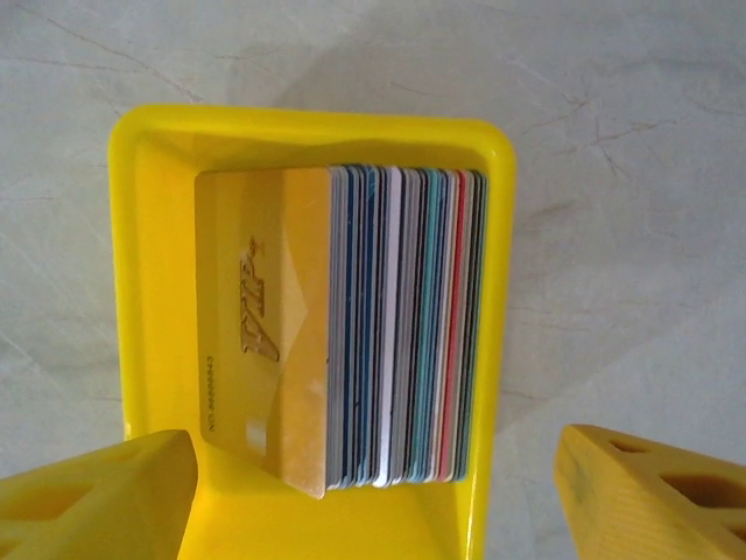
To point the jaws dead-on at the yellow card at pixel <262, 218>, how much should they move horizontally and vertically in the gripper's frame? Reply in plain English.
The in-plane displacement from the gripper axis to the yellow card at pixel <262, 218> amounts to 2.9 cm left and 3.4 cm up.
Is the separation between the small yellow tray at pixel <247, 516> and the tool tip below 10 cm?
yes
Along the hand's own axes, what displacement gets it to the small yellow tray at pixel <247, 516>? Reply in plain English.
Shift 4.1 cm left, 6.1 cm down and 3.1 cm forward.
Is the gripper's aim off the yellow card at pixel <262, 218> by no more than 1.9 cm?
no
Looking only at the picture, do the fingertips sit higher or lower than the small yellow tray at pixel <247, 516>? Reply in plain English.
The fingertips are higher in the picture.
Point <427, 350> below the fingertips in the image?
No.
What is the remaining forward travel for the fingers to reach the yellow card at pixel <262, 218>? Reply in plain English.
Around 4.7 cm to go.
